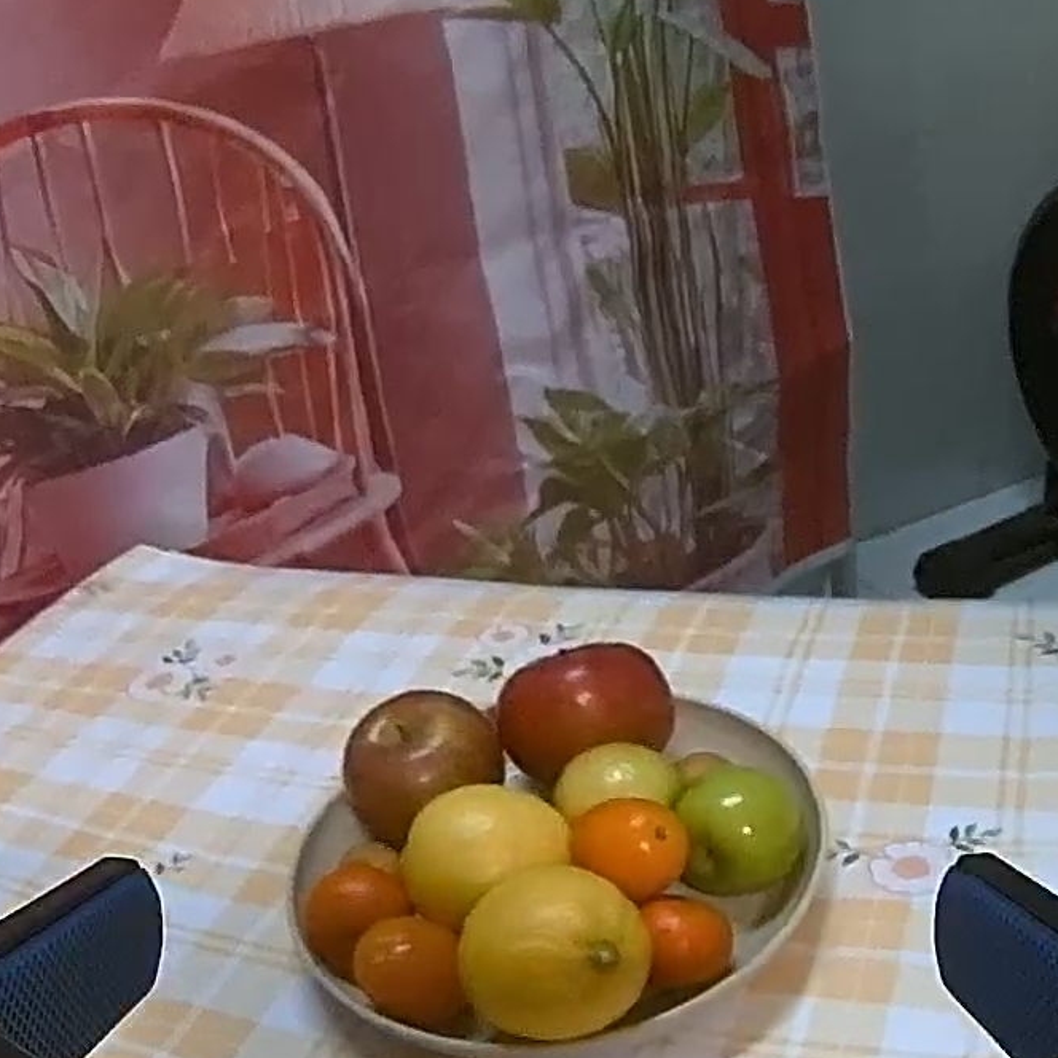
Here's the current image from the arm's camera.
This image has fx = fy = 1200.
- If the beige plate at (705, 727) were shoved to the left across the picture, would it head toward the middle or the edge?
= the middle
- Because of the beige plate at (705, 727), which side of the frame is the risky lane, right or left?
= right
